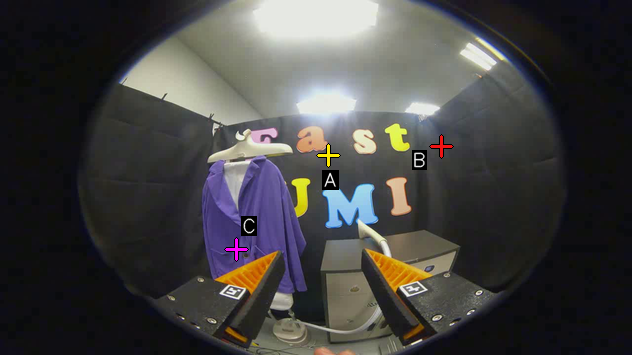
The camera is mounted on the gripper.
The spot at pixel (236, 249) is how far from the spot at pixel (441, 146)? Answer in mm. 1396 mm
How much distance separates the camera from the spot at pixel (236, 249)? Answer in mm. 424 mm
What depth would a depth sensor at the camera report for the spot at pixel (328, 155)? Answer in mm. 1111 mm
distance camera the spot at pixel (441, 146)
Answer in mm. 938 mm
